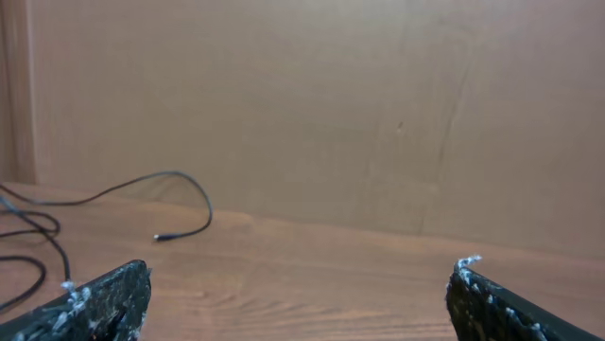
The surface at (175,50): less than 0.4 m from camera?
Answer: No.
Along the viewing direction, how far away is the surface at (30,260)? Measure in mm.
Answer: 413 mm.
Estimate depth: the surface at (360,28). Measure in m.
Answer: 0.560 m.
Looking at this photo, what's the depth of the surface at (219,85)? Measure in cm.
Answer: 58.4 cm.
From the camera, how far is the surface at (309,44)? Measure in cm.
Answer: 56.6 cm.
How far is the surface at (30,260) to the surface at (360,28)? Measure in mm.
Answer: 627 mm.
